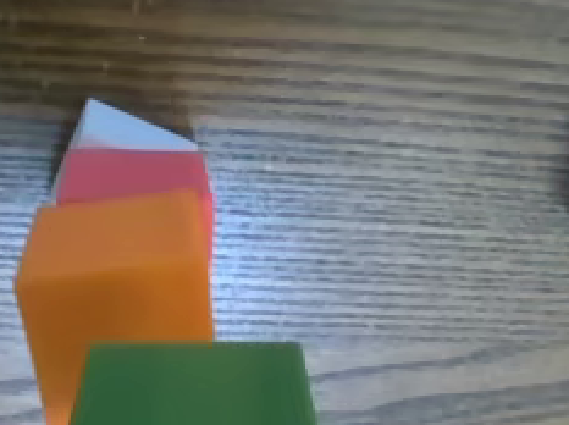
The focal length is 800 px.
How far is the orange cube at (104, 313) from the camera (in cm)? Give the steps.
True size ≈ 2.5 cm
Edges: (24, 323), (211, 301)
Size in pixels = √((211 − 24)² + (323 − 301)²) = 188 px
Distance = focal length × true size / size in pixels = 800 × 2.5 / 188 = 10.6 cm
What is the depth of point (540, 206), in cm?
19.2
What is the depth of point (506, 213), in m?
0.19
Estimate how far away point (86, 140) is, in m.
0.16
